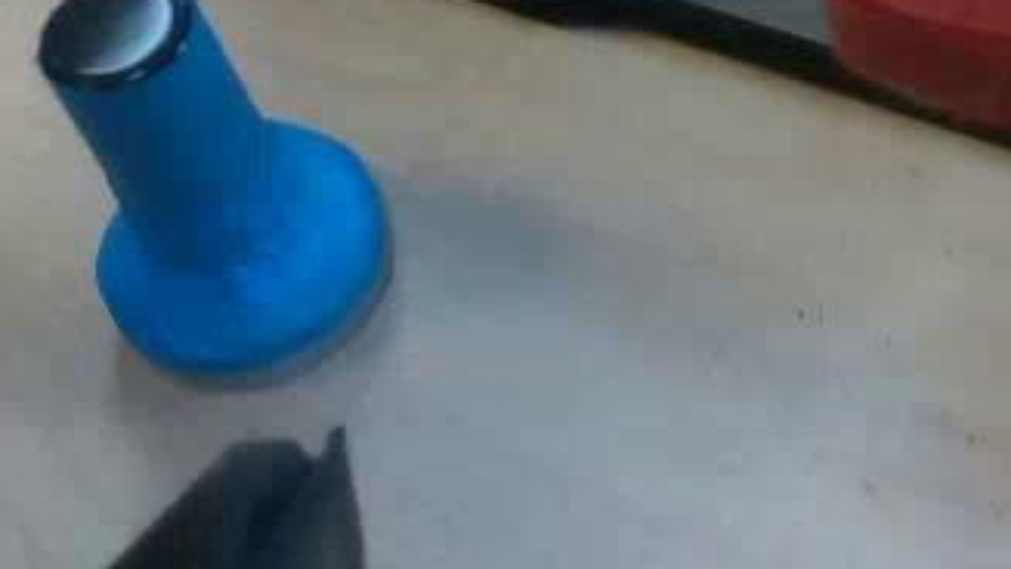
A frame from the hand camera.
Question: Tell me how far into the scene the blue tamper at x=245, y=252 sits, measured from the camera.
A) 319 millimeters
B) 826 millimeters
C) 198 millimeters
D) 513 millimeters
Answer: A) 319 millimeters

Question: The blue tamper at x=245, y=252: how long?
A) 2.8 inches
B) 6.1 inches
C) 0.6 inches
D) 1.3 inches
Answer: A) 2.8 inches

